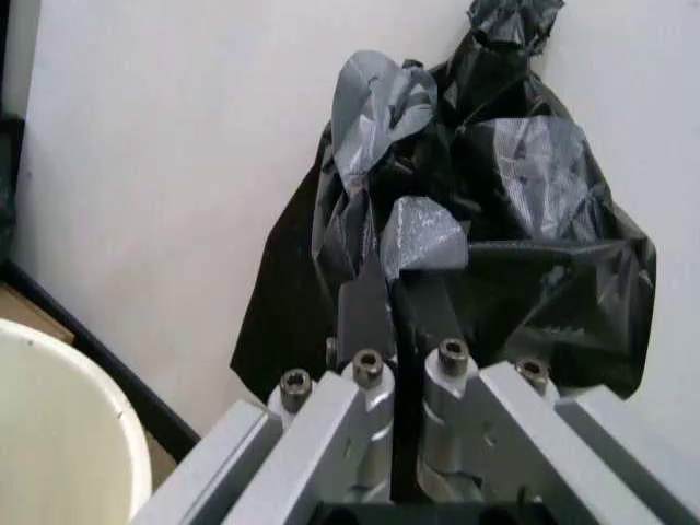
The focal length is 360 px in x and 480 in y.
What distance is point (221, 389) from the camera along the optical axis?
545 millimetres

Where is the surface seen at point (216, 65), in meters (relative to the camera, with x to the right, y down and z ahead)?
(-0.189, -0.220, 0.514)

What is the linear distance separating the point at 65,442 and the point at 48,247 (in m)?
0.569

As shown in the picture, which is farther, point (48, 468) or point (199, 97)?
point (199, 97)

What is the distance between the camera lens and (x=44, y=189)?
0.667 meters

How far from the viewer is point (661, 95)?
0.337 meters

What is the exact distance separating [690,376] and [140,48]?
2.557 ft

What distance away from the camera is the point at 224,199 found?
52.2cm

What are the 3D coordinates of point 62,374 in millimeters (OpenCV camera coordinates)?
(-205, 59, 255)

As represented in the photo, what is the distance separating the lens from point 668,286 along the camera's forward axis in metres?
0.343

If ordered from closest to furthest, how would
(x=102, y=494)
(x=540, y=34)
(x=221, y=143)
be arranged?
(x=102, y=494) → (x=540, y=34) → (x=221, y=143)

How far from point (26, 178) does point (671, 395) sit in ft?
3.364

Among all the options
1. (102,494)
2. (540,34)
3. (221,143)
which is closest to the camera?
(102,494)

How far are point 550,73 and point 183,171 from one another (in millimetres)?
501

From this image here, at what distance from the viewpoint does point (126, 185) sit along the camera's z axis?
1.938ft

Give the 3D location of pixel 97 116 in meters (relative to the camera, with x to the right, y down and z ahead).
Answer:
(-0.427, -0.193, 0.606)

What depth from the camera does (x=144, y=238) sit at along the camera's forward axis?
22.93 inches

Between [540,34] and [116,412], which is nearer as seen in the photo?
[116,412]

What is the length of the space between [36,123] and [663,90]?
950mm

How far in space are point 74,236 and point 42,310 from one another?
0.361 ft

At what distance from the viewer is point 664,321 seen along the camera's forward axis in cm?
34.6

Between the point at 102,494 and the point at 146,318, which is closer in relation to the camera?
the point at 102,494

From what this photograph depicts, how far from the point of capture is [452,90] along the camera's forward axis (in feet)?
1.138
